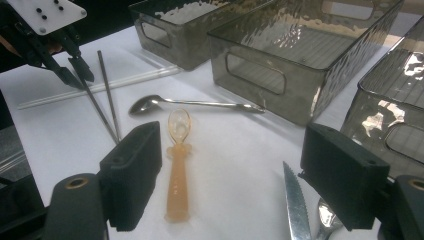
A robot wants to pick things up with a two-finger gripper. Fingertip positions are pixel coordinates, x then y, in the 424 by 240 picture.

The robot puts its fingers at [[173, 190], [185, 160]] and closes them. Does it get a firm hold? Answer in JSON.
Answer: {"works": false, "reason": "too_narrow"}

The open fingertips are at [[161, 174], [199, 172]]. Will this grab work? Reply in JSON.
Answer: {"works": true}

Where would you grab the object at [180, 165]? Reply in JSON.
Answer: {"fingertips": [[161, 176], [198, 173]]}

